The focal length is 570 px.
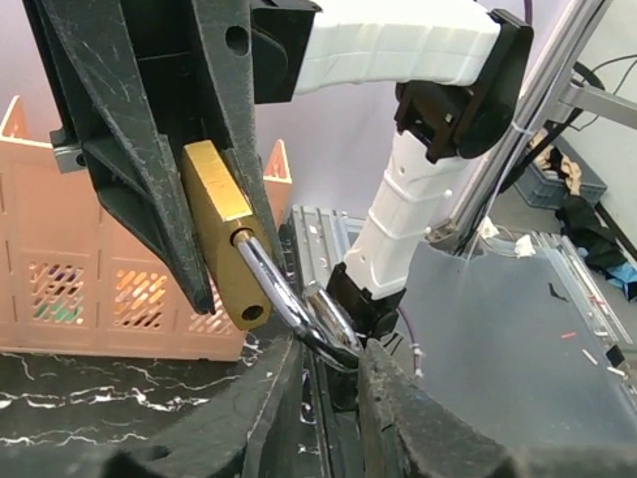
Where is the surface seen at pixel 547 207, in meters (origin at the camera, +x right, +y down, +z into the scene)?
(1.131, -0.153, 2.751)

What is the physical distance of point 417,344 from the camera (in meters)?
0.799

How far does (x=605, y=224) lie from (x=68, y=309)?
2785 mm

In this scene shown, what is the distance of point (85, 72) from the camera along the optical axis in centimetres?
17.0

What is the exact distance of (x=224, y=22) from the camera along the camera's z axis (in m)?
0.184

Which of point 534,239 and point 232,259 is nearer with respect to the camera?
point 232,259

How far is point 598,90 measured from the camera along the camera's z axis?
839 mm

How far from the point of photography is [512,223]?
102.12 inches

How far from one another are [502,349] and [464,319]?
72 millimetres

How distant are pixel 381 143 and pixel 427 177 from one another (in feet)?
1.234

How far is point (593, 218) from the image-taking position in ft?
8.865

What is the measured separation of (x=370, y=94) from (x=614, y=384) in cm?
58.5

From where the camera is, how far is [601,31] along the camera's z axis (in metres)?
3.121

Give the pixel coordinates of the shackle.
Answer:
(295, 309)

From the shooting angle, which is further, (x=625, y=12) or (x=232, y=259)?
(x=625, y=12)

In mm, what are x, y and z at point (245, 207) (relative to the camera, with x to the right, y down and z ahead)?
(-20, -8, 158)

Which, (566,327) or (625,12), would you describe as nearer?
(566,327)

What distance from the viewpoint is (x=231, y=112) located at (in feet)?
0.604
